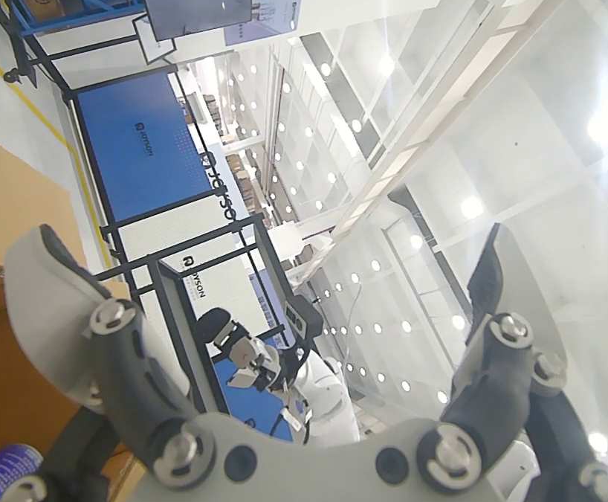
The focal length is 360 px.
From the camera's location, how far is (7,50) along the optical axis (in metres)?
2.380

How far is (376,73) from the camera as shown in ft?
16.723

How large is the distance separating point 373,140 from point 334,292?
295.7 centimetres

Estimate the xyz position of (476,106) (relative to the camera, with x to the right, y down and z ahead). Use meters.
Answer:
(2.538, -2.112, 4.907)

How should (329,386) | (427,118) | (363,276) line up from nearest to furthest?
(329,386)
(427,118)
(363,276)

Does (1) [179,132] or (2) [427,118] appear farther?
(2) [427,118]

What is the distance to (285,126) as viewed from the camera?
595.8cm

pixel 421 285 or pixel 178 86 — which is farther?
pixel 421 285

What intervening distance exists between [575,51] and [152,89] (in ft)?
16.205

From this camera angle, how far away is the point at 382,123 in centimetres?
537.5

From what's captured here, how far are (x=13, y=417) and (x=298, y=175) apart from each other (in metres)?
6.071

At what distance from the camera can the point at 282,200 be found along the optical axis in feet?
20.356

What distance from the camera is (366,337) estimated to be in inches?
278.11

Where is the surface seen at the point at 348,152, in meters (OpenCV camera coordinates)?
(0.741, -1.628, 5.732)

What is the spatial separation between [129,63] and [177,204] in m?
1.510

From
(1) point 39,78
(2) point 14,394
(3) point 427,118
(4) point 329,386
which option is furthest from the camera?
(3) point 427,118

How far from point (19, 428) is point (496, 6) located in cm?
497.8

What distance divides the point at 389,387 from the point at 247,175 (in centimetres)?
480.1

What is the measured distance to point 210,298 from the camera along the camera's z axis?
3.197 meters

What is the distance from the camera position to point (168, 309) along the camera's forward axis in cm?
105.8

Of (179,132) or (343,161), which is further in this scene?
(343,161)

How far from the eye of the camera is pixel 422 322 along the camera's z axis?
6172mm

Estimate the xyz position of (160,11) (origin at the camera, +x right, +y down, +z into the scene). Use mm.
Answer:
(-1027, -1697, 2358)
